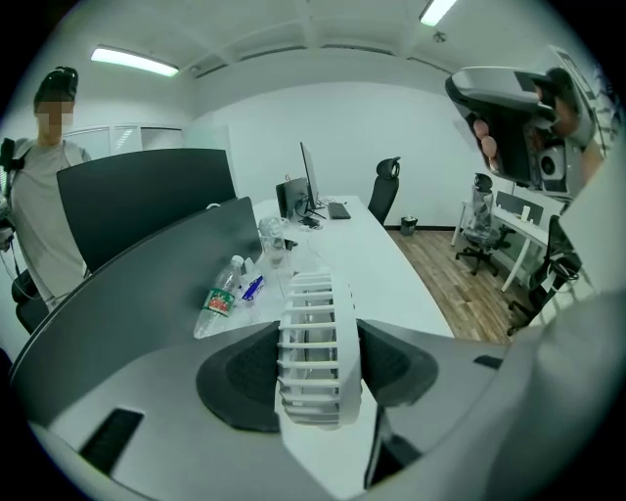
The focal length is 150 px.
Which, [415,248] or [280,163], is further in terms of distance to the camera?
[280,163]

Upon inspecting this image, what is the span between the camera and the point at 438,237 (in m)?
2.20

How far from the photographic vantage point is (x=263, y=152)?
2121 mm

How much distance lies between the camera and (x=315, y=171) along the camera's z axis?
2243 mm

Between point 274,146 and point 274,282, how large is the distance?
2.47 metres

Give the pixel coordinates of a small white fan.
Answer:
(311, 341)

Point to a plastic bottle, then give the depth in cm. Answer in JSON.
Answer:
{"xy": [220, 293], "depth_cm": 29.1}

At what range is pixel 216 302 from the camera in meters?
0.27

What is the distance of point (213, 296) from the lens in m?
0.28

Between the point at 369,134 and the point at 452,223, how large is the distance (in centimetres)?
234.2

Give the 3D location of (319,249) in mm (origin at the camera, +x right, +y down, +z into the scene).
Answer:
(17, 2, 622)

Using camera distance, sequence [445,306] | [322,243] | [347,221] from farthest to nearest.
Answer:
[445,306]
[347,221]
[322,243]

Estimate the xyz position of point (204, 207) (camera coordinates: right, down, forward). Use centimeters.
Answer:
(-40.7, -15.0, 46.0)

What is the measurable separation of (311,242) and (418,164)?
101.16 inches

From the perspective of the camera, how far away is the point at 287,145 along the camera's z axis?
205.8cm

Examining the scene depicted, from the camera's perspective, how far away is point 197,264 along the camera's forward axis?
0.28m

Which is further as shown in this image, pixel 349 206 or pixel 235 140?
pixel 235 140

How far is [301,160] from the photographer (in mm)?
2172

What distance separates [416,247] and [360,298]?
2.16m
